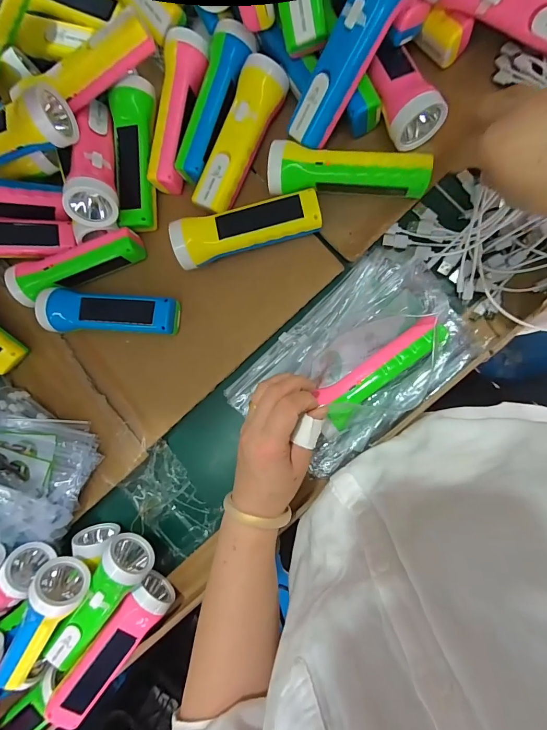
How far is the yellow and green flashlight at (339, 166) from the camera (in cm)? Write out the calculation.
Opposite edges: (267, 168), (432, 171)
True size ≈ 17.4 cm
Size in pixels = sqrt((432 - 267)^2 + (171 - 168)^2) = 165 px
Focal length ≈ 350 px
Depth = focal length * true size / size in pixels = 350 * 17.4 / 165 = 36.9 cm
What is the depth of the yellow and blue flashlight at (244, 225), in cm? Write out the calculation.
Opposite edges: (172, 248), (321, 210)
True size ≈ 16.7 cm
Size in pixels = sqrt((321 - 172)^2 + (248 - 210)^2) = 154 px
Depth = focal length * true size / size in pixels = 350 * 16.7 / 154 = 38.0 cm
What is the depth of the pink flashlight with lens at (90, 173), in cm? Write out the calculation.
Opposite edges: (93, 101), (93, 229)
True size ≈ 14.4 cm
Size in pixels = 229 - 101 = 128 px
Depth = focal length * true size / size in pixels = 350 * 14.4 / 128 = 39.4 cm
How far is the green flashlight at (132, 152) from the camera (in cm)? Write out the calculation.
Opposite edges: (133, 73), (134, 230)
True size ≈ 18.6 cm
Size in pixels = sqrt((134 - 133)^2 + (230 - 73)^2) = 157 px
Depth = focal length * true size / size in pixels = 350 * 18.6 / 157 = 41.5 cm
